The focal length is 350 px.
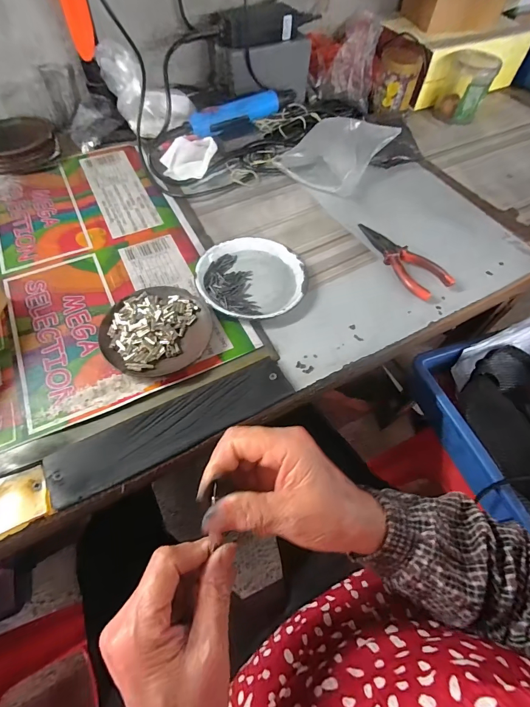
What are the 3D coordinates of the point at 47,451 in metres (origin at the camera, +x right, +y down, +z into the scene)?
(-0.192, 0.086, 0.305)

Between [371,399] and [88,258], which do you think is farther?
[371,399]

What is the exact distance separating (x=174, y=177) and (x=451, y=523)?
56.6 cm

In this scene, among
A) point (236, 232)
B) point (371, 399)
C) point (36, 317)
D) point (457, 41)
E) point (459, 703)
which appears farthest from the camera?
point (371, 399)

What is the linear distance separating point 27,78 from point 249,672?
820 mm

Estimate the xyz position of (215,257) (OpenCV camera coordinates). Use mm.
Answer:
(-63, -123, 442)

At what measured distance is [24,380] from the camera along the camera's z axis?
34.8 cm

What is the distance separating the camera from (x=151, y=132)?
57.3cm

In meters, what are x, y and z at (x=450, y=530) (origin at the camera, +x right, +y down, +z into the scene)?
(0.142, 0.135, 0.264)

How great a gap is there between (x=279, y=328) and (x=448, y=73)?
2.128 ft

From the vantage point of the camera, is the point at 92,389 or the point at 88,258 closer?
the point at 92,389

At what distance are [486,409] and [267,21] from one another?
68.9 centimetres

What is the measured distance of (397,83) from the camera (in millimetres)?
638

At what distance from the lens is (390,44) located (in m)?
0.657

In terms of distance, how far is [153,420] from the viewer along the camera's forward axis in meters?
0.321

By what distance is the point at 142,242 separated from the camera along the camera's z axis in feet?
1.514

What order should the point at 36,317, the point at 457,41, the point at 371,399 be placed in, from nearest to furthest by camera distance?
the point at 36,317 < the point at 457,41 < the point at 371,399

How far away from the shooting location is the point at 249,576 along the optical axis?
0.824 meters

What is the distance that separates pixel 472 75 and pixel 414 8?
187 millimetres

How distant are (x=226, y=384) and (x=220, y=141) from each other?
43.1 centimetres

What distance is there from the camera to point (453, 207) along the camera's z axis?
53.0 centimetres

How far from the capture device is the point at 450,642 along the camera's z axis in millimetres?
235

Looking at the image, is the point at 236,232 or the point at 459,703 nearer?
the point at 459,703
